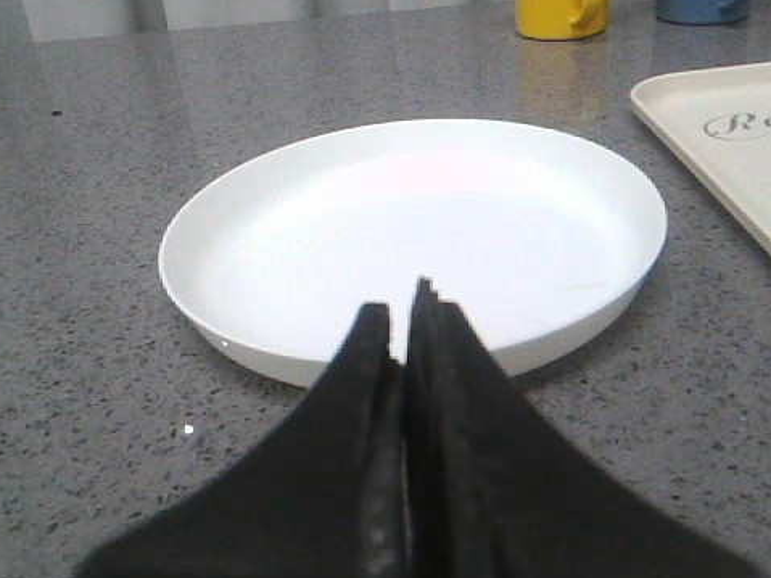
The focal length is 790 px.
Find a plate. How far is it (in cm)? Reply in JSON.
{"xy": [412, 239], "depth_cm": 31.8}
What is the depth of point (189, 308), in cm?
25.5
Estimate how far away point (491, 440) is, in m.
0.079
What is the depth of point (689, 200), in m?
0.326
